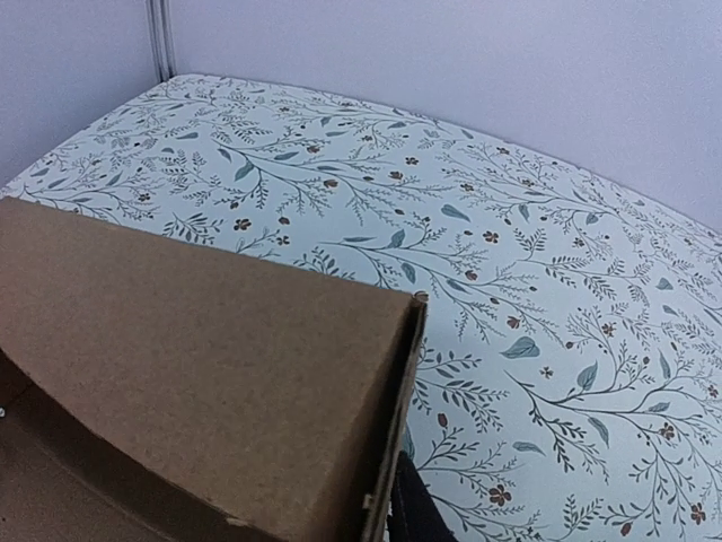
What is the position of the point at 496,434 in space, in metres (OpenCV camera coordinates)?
(0.088, 0.109, 0.227)

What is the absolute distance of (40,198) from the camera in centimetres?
35.4

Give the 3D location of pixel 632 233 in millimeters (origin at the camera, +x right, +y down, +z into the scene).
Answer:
(332, -43, 393)

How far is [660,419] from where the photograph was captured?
231 mm

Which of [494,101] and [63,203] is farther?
[494,101]

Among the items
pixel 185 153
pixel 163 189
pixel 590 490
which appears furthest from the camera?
pixel 185 153

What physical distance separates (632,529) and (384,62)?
60.3cm

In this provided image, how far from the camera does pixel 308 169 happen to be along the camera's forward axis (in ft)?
1.347

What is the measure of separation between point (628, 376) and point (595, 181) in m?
0.316

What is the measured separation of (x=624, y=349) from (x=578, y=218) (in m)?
0.179

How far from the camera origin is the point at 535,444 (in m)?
0.221

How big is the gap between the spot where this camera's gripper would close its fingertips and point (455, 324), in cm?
20.4

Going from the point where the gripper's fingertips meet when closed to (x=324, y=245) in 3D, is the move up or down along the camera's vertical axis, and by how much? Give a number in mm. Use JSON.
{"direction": "up", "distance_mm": 72}

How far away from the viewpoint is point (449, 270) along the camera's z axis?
323 millimetres

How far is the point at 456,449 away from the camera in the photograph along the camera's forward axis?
0.716 ft

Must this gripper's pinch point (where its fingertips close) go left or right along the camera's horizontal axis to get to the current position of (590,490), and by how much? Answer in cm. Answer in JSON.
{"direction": "right", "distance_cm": 15.1}

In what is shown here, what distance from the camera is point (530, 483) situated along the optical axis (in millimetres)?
203

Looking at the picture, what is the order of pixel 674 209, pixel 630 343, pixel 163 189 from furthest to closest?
pixel 674 209 → pixel 163 189 → pixel 630 343

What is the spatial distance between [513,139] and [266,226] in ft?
1.249

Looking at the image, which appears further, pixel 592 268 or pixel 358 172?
pixel 358 172

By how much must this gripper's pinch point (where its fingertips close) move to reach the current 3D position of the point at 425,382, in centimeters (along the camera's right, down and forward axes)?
(4.2, 2.4, 15.7)

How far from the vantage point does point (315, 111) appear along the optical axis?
0.517m

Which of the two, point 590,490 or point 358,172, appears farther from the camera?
point 358,172

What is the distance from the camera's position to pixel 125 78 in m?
0.562

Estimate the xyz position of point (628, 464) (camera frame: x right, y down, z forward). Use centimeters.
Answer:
(19.2, 14.2, 20.7)

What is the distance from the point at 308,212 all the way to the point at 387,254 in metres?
0.089

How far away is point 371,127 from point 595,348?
38.3 centimetres
